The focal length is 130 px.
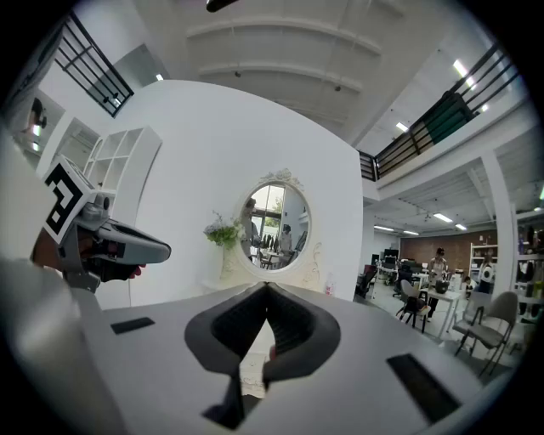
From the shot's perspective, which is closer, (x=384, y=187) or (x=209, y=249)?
(x=209, y=249)

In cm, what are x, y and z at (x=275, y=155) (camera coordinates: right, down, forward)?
(5.2, -45.9, 86.1)

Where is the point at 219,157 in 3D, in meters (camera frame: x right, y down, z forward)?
(-0.353, -0.452, 0.841)

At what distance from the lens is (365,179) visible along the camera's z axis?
257.1 centimetres

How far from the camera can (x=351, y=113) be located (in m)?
3.327

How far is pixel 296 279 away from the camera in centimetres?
74.8

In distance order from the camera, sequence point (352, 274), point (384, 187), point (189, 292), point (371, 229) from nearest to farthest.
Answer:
point (189, 292) → point (352, 274) → point (384, 187) → point (371, 229)

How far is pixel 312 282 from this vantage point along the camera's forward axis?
752mm

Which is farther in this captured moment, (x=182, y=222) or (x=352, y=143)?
(x=352, y=143)

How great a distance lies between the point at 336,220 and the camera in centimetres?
84.7

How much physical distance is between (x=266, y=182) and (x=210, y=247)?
1.917ft

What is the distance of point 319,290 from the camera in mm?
750

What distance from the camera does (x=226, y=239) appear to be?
0.671 m

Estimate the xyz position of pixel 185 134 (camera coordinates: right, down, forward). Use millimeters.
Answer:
(-718, -742, 878)

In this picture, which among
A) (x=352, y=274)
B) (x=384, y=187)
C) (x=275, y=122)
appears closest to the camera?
(x=352, y=274)

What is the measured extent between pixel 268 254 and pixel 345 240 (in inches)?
22.15

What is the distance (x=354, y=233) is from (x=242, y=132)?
3.814 ft

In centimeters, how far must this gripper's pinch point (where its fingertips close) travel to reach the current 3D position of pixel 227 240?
61.1

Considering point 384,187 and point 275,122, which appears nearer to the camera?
point 275,122

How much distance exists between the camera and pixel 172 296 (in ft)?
2.441

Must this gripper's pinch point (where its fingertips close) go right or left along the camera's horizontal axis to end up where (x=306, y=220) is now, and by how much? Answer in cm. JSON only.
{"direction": "right", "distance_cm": 26.5}

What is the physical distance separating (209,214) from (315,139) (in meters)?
1.031

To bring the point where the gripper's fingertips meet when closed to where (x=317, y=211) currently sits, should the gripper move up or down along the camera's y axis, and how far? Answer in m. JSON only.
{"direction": "up", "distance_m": 0.106}

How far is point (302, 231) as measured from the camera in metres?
0.844

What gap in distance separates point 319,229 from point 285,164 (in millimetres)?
505

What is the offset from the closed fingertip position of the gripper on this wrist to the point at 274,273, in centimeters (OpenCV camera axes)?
(4.1, 27.3, 63.2)

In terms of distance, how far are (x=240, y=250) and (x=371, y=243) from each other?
448.6 cm
